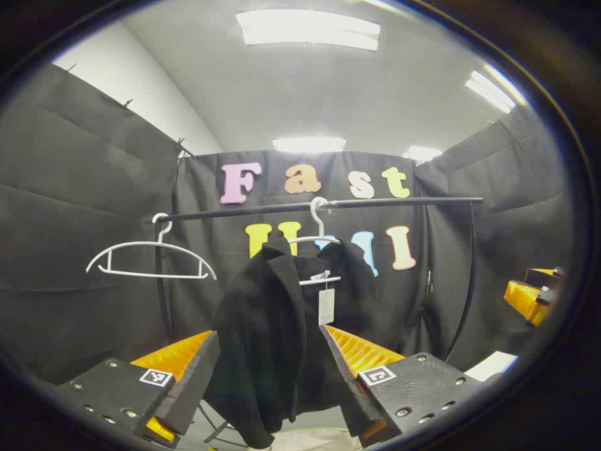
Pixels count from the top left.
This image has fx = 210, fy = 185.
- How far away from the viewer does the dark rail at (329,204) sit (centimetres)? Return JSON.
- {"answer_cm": 46.8}
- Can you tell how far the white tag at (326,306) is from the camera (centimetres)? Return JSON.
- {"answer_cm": 43.6}
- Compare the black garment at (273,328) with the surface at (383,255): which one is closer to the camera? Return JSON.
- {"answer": "black garment at (273,328)"}
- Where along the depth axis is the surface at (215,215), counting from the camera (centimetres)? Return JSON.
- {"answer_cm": 48.3}
